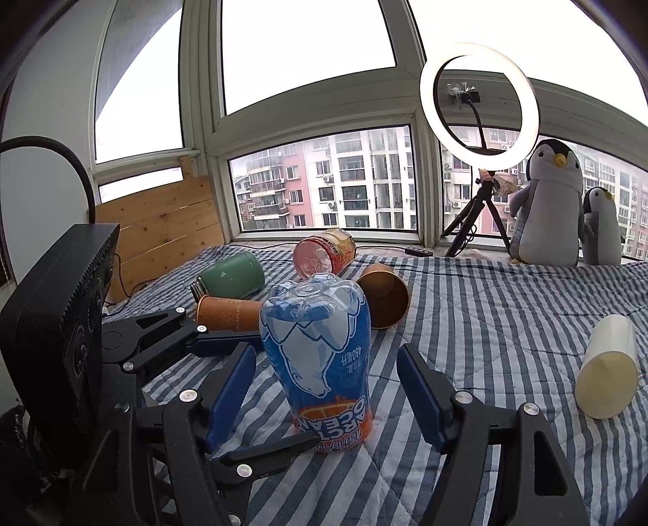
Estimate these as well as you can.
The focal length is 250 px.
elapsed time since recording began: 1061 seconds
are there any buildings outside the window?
yes, there are

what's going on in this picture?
a black gripper with blue pads reaches toward a bunch of cups and containers lying on striped fabric, with a ring light and two penguin plushies by the windows behind.

Which of these two is further from the camera: the green bottle near (232, 278), the copper cup near (383, 295)?
the green bottle

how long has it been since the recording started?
it's been 1061 seconds since the recording began.

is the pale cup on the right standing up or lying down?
lying on its side

Tell me if the blue polar-bear label near (320, 344) is farther away than the striped bedspread near (486, 323).
no

